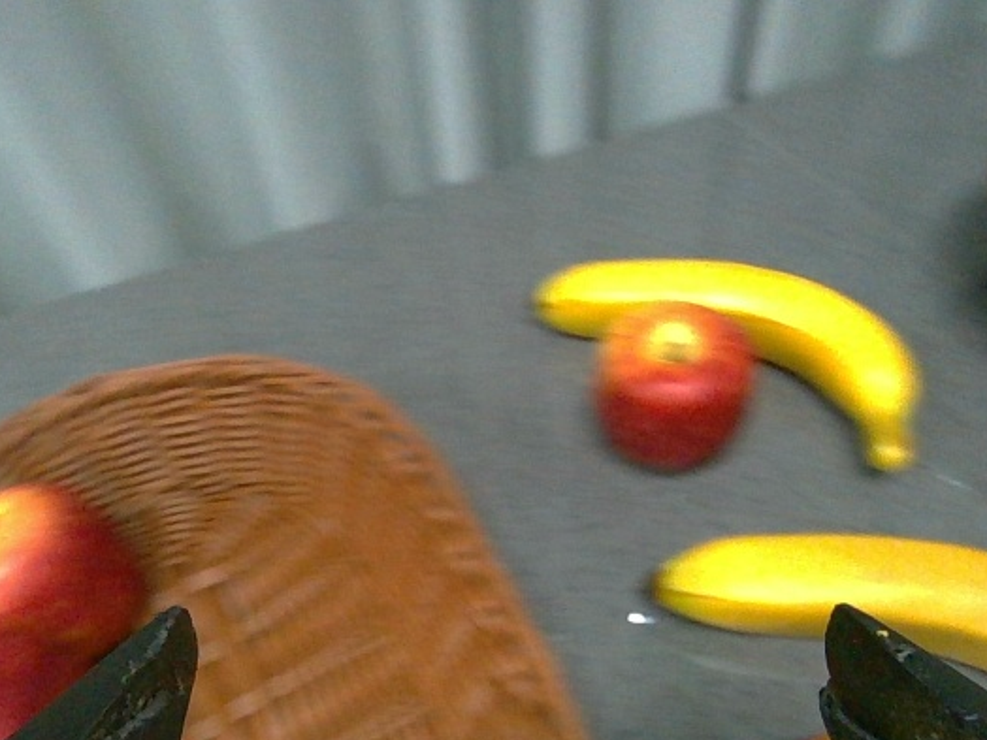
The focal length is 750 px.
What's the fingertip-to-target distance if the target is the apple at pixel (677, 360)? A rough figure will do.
24 centimetres

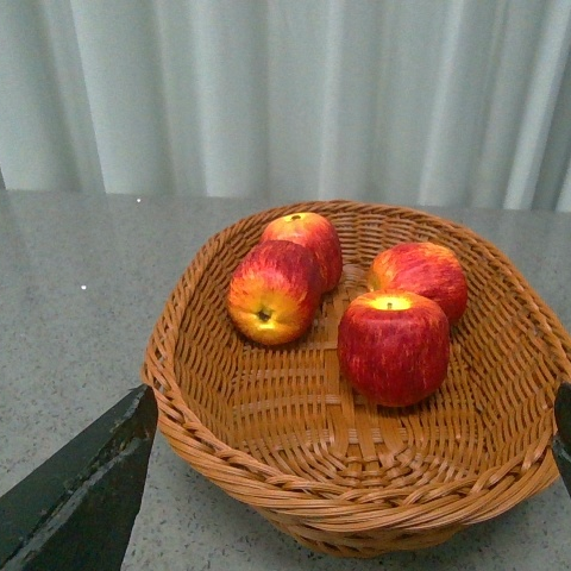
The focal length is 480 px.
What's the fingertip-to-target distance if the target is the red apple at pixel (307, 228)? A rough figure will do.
29 centimetres

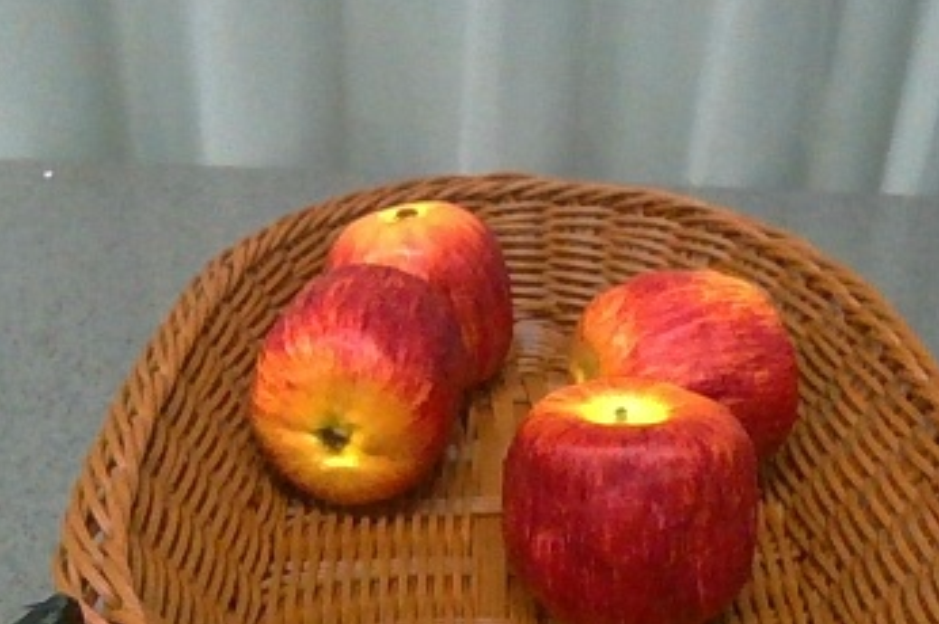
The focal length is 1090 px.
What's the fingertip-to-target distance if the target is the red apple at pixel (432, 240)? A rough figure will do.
28 centimetres

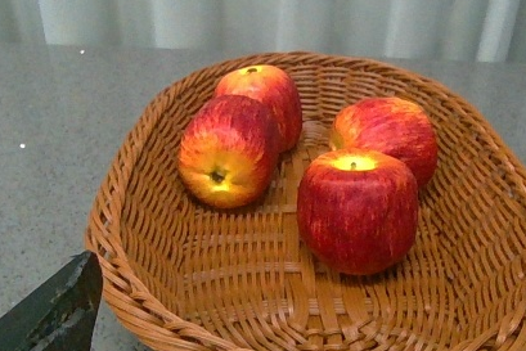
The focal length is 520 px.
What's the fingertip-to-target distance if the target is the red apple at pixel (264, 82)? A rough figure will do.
29 centimetres

